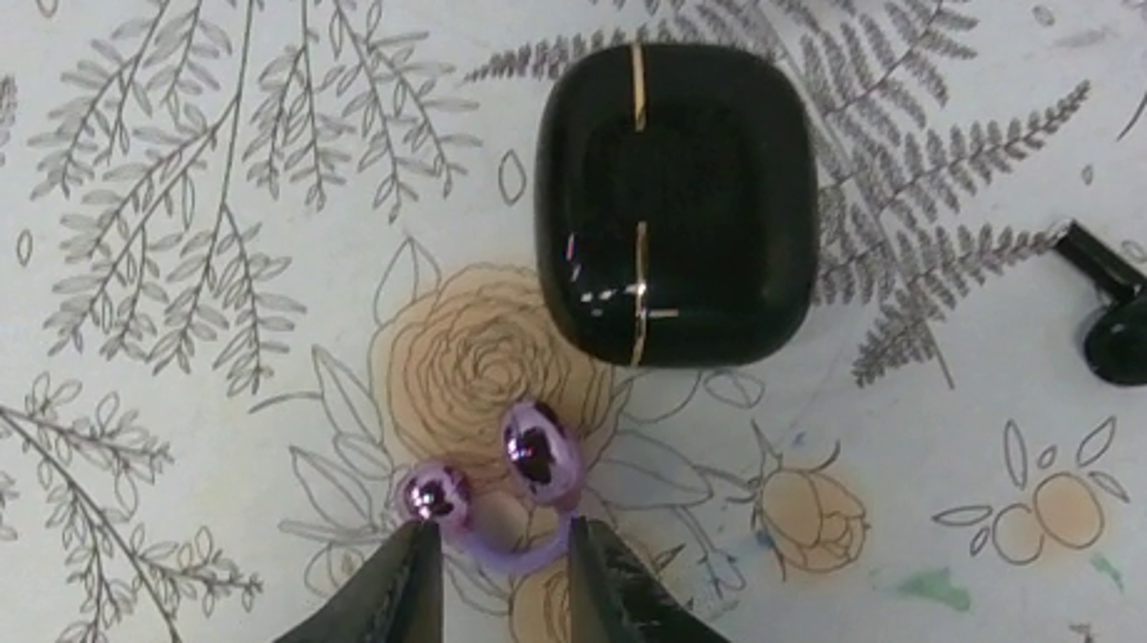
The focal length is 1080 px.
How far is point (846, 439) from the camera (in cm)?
18.2
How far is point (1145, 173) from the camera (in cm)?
19.2
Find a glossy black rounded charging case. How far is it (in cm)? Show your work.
Position in the image: (679, 190)
Edge pixels: (676, 46), (676, 365)
Span in the image = 365 - 46 = 319 px
Real span ≈ 5.2 cm
Depth = focal length × real span / span in the image = 1080 × 5.2 / 319 = 17.6 cm
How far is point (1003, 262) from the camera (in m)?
0.19
